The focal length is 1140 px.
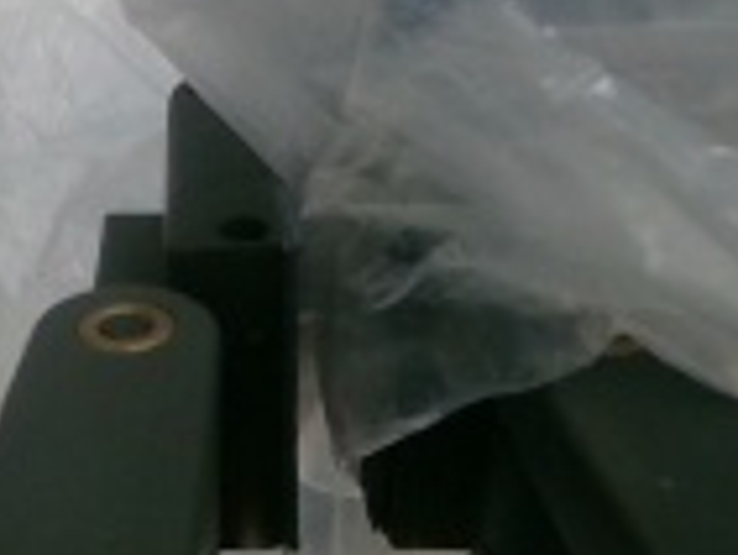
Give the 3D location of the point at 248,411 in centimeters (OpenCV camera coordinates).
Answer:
(-0.9, 1.0, 8.8)

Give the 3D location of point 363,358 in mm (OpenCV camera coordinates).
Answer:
(-1, 6, 89)

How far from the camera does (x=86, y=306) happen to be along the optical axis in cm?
7.9

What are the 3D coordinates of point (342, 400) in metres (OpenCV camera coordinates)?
(-0.002, 0.009, 0.090)

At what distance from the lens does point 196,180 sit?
9.3 cm

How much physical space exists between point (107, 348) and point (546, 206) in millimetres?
33

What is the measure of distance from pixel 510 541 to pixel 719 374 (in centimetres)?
1.8

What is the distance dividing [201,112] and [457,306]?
35 mm

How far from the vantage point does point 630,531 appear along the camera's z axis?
65 millimetres

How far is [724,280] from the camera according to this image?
0.269 feet

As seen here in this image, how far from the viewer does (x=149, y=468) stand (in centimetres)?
6.4

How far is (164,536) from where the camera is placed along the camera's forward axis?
0.196 feet

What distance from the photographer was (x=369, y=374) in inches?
3.47

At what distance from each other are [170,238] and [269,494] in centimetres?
2.2

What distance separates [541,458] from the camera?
0.076 m

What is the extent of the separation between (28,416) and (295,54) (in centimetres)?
4.5

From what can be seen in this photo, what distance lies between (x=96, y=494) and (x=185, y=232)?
1.07 inches

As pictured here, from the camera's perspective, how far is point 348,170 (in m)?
0.091
